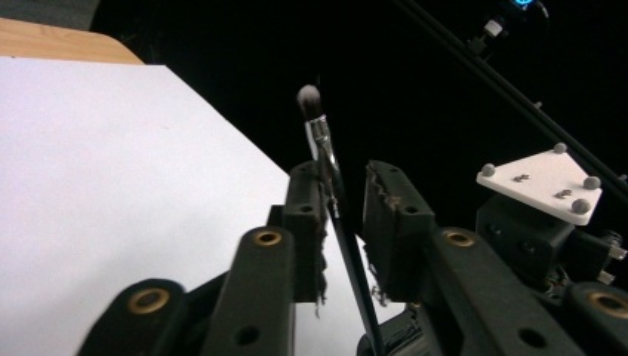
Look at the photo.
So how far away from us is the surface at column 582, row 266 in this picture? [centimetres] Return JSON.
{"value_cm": 17}
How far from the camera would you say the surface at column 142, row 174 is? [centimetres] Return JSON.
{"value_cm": 29}
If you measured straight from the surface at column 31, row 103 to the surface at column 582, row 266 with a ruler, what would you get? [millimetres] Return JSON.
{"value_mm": 413}
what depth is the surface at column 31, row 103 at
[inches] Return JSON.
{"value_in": 11}
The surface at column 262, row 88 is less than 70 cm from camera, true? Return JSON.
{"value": false}
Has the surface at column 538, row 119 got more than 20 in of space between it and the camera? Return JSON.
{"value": true}
